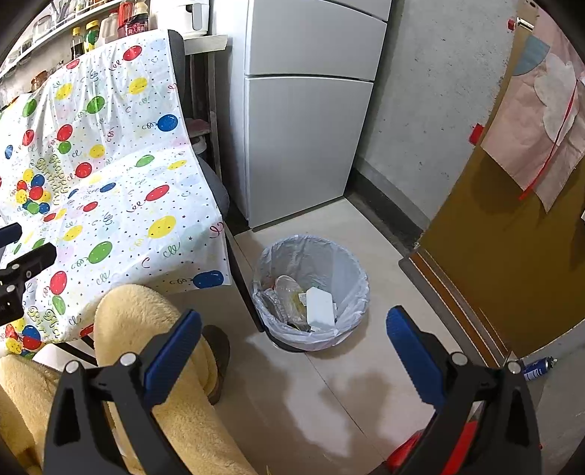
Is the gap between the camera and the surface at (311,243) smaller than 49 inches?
yes
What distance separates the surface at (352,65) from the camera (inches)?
23.0
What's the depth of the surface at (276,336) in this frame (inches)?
18.0
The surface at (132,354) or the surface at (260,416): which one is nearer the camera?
surface at (132,354)
